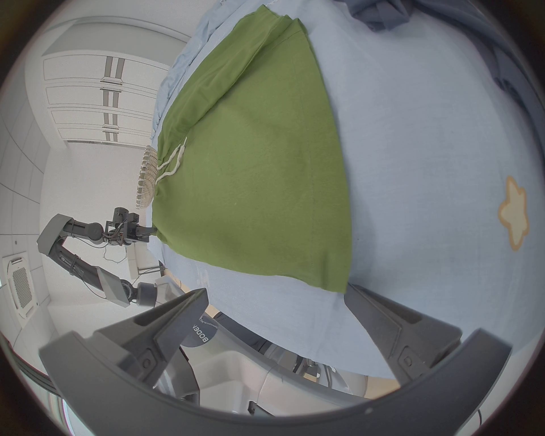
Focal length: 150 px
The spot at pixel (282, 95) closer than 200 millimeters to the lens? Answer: Yes.
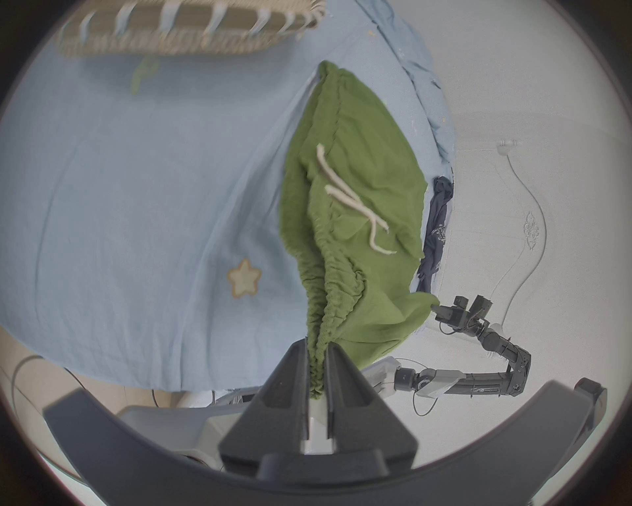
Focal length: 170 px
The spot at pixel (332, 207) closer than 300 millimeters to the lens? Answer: Yes.
